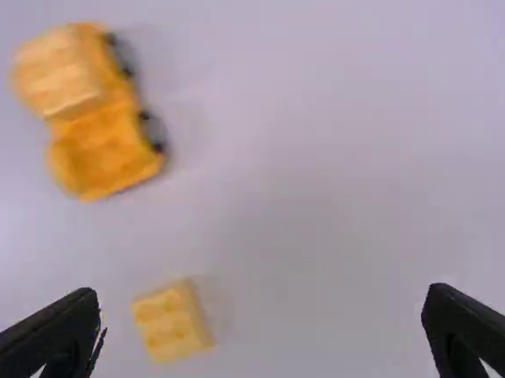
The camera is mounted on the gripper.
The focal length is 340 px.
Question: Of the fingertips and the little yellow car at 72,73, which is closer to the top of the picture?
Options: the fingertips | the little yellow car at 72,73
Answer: the little yellow car at 72,73

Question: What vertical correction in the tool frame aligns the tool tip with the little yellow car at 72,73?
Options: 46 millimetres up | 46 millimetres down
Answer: 46 millimetres up

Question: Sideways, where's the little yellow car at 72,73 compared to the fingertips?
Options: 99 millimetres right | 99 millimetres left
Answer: 99 millimetres left

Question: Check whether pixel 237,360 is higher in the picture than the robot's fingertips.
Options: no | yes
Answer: no

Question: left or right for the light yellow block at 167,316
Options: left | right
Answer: left

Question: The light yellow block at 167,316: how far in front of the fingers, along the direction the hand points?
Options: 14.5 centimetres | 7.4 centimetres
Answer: 7.4 centimetres

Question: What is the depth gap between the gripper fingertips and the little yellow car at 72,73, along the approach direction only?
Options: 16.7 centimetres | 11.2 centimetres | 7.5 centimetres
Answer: 11.2 centimetres

